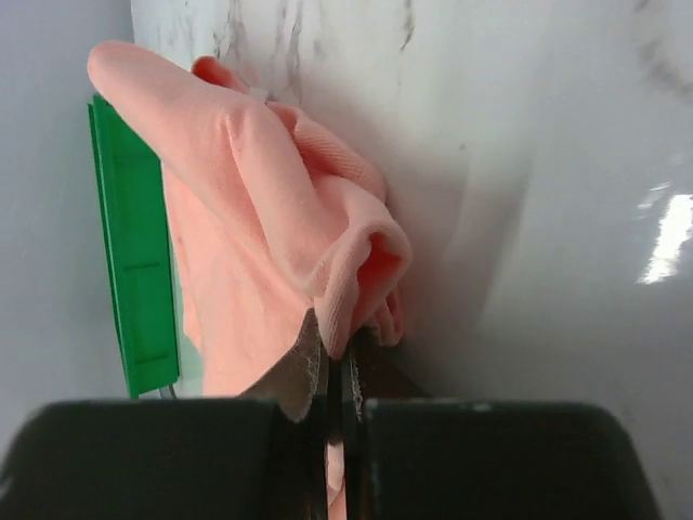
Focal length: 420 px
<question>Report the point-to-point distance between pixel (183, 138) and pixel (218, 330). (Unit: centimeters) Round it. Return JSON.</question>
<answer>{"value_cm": 11}</answer>
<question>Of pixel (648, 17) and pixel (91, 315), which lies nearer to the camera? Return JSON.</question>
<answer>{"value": "pixel (648, 17)"}</answer>
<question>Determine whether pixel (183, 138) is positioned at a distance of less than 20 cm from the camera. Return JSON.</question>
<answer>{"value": true}</answer>
